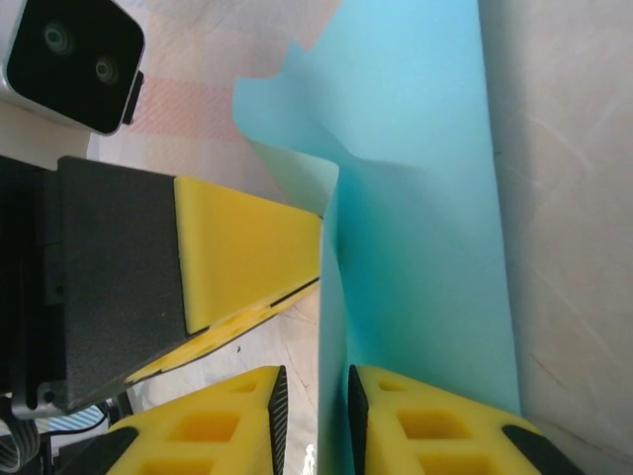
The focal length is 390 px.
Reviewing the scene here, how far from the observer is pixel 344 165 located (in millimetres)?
108

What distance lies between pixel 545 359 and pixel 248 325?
0.078m

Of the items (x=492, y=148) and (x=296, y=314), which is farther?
(x=296, y=314)

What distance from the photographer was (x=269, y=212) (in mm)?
94

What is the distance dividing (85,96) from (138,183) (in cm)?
6.3

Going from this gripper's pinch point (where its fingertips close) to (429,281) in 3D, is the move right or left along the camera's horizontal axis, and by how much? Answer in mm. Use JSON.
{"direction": "right", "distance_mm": 25}

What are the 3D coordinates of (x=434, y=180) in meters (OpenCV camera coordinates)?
(0.026, -0.013, 0.083)

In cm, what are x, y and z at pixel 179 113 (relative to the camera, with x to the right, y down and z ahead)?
(-7.7, -7.4, 22.7)

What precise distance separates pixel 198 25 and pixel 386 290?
0.566 ft

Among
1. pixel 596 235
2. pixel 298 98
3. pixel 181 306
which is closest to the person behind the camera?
pixel 596 235

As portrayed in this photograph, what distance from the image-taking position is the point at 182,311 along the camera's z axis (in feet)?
0.271

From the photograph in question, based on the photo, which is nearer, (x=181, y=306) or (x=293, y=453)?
(x=181, y=306)

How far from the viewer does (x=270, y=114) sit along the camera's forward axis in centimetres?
13.8

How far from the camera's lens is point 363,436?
3.11 inches

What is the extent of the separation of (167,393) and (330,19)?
0.276m

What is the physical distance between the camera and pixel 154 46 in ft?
0.866

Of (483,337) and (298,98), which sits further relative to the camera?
(298,98)

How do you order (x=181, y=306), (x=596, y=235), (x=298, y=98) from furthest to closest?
(x=298, y=98)
(x=181, y=306)
(x=596, y=235)

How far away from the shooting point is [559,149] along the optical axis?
0.064 metres

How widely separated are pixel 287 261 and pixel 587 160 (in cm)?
6.2

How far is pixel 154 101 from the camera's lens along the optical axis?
272 millimetres

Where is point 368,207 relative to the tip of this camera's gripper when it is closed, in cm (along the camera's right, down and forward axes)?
(1.3, -4.3, 0.9)

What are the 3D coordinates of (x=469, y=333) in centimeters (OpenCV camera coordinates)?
(3.2, 1.9, 7.9)

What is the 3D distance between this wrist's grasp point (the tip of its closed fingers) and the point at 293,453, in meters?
0.066

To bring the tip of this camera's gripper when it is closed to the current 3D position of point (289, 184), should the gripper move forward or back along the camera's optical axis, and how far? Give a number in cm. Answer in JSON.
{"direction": "forward", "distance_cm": 4.0}

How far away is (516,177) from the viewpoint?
0.070m
